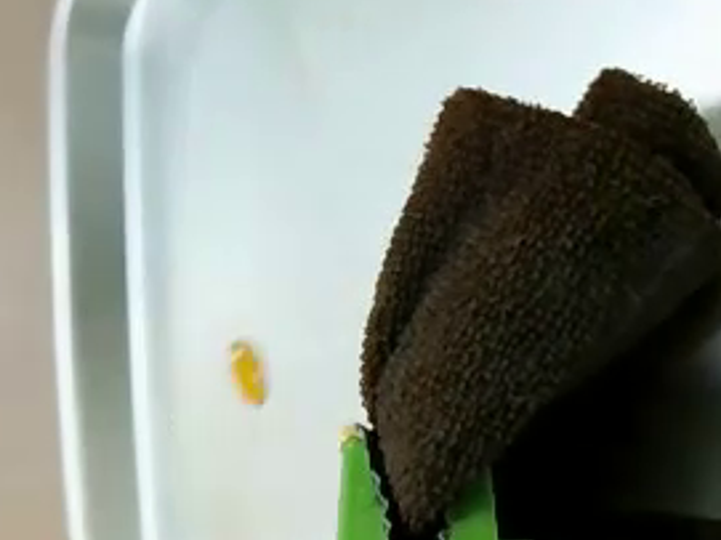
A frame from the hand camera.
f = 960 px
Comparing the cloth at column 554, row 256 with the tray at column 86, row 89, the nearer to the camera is the cloth.
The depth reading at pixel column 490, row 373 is 4.7 inches.
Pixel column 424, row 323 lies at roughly 4.9 inches from the camera.
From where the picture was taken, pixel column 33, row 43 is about 16.5 inches away.
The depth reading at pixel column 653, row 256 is 4.9 inches.
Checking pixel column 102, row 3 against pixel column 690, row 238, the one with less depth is pixel column 690, row 238.
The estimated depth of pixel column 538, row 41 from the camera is 9.8 inches.
